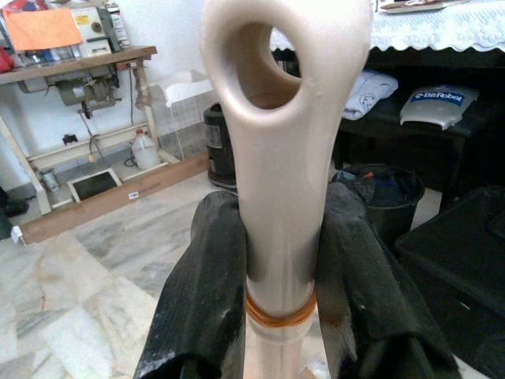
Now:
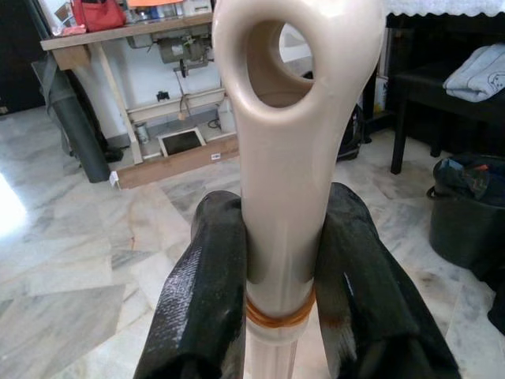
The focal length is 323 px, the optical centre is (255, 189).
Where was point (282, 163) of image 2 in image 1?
moved
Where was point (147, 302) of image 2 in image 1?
[62, 367]
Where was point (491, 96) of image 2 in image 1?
[364, 114]
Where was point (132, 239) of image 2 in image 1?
[43, 298]
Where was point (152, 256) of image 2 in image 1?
[68, 313]
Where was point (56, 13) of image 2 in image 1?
out of view
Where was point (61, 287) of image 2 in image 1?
out of view
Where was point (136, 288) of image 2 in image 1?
[49, 354]
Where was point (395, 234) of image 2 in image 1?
hidden
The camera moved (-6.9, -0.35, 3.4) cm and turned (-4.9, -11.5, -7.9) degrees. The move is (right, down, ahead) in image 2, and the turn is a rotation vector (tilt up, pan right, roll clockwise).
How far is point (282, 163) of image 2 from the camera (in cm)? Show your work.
In image 1: it moved, so can't triangulate
Depth by eye ≈ 6.6 cm
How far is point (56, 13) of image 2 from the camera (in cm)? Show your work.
In image 1: out of view, so can't triangulate
Depth by eye ≈ 160.6 cm
